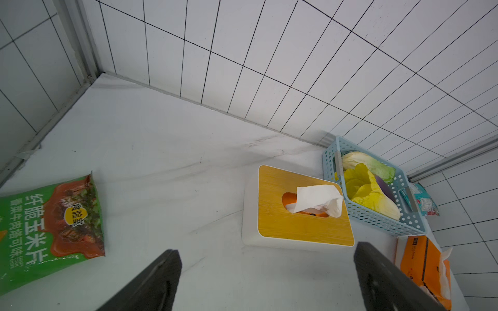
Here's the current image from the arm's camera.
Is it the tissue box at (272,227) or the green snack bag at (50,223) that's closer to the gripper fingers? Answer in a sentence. Looking at the tissue box at (272,227) and the green snack bag, the one closer to the robot's fingers is the tissue box.
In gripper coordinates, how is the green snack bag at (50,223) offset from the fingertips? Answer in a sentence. The fingertips will meet the green snack bag at (50,223) after a gripper-frame move of 27.3 cm left, 9.0 cm down and 10.7 cm forward.
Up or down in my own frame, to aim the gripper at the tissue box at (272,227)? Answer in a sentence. For pointing at the tissue box at (272,227), the required vertical shift in gripper coordinates is down.
